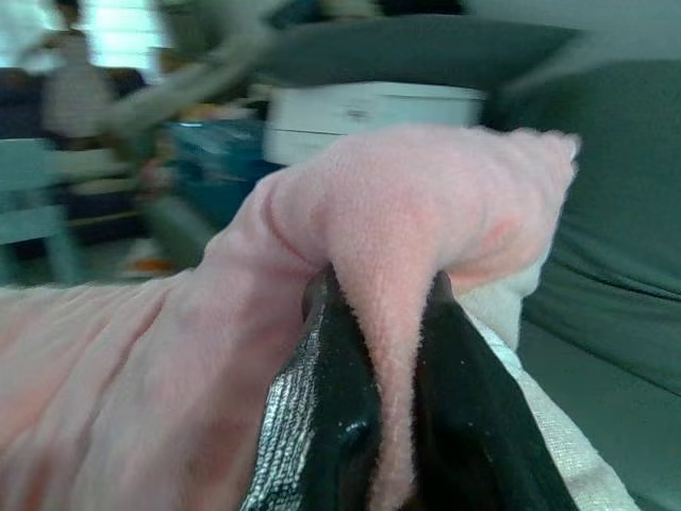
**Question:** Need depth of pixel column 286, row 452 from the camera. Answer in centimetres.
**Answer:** Approx. 5.4 centimetres

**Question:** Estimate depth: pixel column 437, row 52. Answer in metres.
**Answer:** Approx. 0.921 metres

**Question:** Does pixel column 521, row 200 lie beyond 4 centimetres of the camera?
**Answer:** Yes

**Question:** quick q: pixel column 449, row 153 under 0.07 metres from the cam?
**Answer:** No

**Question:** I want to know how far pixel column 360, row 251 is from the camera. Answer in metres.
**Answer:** Approx. 0.071 metres

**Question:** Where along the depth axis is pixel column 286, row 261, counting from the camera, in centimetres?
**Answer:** Approx. 10.8 centimetres

